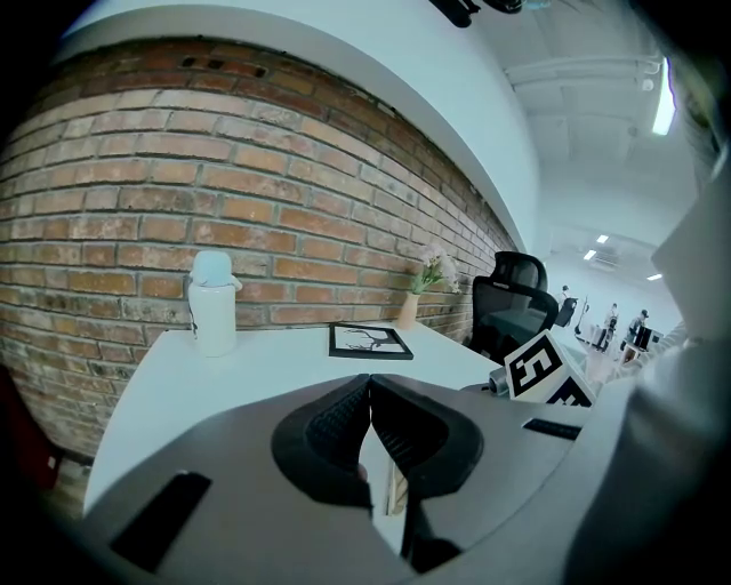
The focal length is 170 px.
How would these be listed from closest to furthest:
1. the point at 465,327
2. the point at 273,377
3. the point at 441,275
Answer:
the point at 273,377, the point at 441,275, the point at 465,327

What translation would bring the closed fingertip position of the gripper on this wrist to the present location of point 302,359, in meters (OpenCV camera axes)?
(-0.132, 0.080, 0.204)

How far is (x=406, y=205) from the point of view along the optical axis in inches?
20.64

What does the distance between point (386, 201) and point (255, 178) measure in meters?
0.352

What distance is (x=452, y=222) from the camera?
694mm

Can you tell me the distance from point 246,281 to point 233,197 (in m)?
0.181

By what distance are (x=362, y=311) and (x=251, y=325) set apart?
0.315m

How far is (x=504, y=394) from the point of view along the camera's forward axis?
137 mm

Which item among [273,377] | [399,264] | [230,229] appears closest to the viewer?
[273,377]

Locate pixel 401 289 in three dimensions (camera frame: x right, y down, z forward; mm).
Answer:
(129, -5, 614)

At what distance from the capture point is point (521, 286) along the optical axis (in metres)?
0.594

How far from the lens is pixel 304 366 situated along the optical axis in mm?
297

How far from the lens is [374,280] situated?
20.96 inches

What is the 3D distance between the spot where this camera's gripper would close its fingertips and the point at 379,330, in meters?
0.398

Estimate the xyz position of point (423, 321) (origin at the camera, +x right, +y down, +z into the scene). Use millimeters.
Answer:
(260, 138, 751)

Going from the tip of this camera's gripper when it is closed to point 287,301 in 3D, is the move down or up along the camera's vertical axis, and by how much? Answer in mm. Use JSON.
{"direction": "up", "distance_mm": 29}

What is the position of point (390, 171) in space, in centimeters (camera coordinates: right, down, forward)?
(7.4, -35.8, 45.7)

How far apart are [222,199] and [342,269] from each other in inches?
12.73

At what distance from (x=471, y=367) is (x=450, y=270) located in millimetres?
289

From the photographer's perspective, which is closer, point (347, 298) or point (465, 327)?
point (347, 298)

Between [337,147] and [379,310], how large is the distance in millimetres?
493

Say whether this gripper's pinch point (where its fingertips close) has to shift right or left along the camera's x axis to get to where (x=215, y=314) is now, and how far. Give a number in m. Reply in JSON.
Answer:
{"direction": "left", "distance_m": 0.257}

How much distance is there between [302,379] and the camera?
0.261 metres

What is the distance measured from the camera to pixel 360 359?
14.12 inches

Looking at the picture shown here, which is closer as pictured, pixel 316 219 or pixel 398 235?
pixel 316 219

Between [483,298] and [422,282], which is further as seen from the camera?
[483,298]

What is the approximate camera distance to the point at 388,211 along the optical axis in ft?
1.622
